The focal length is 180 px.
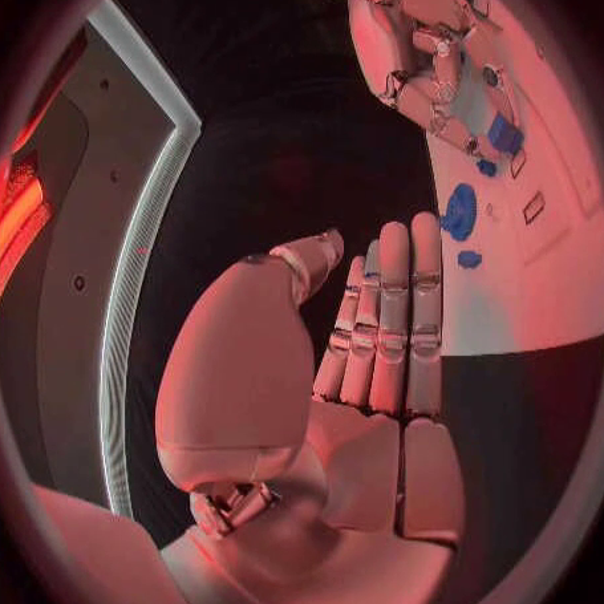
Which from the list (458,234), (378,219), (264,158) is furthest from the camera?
(264,158)

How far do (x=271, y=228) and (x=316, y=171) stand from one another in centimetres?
26.2

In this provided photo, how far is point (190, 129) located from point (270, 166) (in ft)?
3.295

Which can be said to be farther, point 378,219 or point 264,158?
point 264,158

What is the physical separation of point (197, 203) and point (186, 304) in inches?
18.86

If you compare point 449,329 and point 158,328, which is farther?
point 158,328

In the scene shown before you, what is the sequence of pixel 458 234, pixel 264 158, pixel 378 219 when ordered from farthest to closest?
pixel 264 158 > pixel 378 219 > pixel 458 234

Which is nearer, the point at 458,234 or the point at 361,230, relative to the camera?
the point at 458,234

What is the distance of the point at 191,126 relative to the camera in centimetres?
103.2

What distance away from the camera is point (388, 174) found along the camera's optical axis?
0.578 metres

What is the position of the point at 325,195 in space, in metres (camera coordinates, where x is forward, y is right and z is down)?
(0.623, 0.088, -0.316)

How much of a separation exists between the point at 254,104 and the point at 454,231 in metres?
1.314

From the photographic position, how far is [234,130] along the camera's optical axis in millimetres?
904

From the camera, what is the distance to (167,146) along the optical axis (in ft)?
3.089

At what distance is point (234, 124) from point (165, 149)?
578 millimetres

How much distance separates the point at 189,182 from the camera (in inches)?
38.24

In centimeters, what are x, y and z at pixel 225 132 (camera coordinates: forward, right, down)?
(93.8, -51.9, -90.6)

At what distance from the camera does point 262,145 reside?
78.7 centimetres

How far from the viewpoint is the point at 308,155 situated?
2.227 feet

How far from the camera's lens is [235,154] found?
847 mm

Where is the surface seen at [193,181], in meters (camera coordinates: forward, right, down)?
(0.955, -0.715, -0.627)

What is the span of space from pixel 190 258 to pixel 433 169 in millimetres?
1014

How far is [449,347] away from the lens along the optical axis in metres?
0.202
